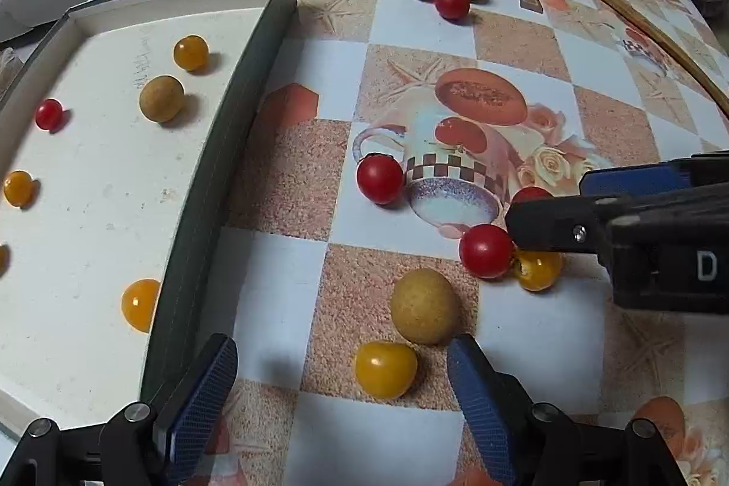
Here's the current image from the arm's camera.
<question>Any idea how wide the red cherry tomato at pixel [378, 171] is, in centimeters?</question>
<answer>2.0</answer>
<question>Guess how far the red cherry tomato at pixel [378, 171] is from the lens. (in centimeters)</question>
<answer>14.6</answer>
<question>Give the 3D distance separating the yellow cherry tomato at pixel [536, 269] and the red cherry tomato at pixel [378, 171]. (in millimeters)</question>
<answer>76</answer>
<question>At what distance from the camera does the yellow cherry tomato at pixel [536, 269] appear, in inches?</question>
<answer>5.1</answer>
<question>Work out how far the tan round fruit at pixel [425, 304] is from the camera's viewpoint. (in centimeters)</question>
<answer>12.3</answer>
